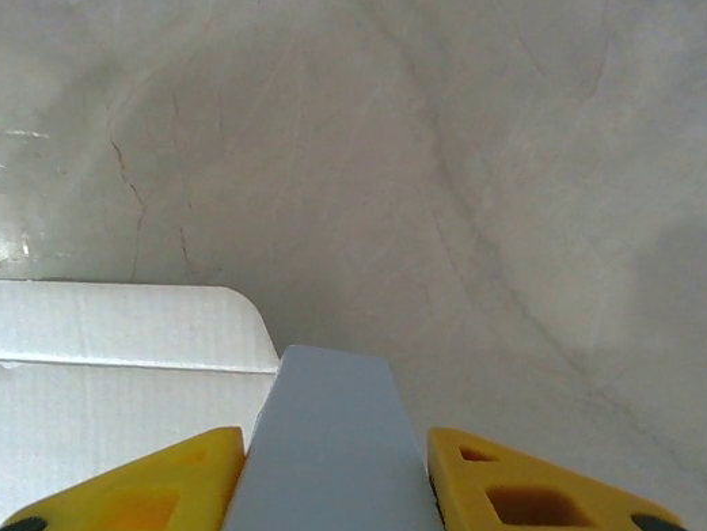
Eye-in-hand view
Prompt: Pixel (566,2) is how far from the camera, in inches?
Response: Estimated at 8.5 inches.

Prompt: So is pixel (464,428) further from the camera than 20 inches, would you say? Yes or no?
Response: no

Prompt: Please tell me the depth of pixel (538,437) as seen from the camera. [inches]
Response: Roughly 8.4 inches.

